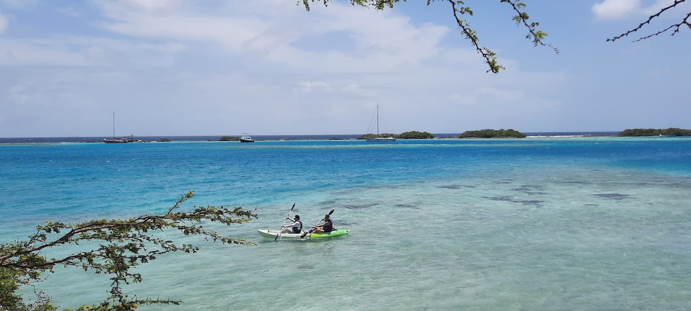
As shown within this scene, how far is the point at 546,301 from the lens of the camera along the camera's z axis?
1096 cm

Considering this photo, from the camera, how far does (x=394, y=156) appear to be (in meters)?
77.9

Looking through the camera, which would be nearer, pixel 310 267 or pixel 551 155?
pixel 310 267

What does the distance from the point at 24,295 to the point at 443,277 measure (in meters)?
11.3

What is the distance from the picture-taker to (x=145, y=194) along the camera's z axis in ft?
106

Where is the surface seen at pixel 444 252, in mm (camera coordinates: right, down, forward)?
(3387, 3328, 15359)

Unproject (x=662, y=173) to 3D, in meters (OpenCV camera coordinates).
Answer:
(29.84, 1.65, 42.16)

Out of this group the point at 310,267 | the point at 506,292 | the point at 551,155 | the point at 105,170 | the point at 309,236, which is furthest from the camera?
the point at 551,155

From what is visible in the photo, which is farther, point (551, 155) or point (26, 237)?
point (551, 155)

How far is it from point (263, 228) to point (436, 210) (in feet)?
30.4

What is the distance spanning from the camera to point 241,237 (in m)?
18.0

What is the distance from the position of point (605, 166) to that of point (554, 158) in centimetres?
1634

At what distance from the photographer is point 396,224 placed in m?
20.2

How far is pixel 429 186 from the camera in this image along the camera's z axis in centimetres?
3403

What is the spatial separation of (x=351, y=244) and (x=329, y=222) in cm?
156

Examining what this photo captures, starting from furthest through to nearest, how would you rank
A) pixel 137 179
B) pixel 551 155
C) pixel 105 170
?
pixel 551 155
pixel 105 170
pixel 137 179

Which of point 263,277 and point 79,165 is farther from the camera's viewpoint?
point 79,165

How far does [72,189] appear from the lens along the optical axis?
35.2m

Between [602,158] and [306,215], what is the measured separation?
2345 inches

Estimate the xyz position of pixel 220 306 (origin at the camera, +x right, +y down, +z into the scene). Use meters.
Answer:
(-3.09, 3.74, 11.12)

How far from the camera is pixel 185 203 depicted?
2709 centimetres

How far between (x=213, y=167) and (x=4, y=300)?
2081 inches

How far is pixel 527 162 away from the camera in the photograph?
58.3m
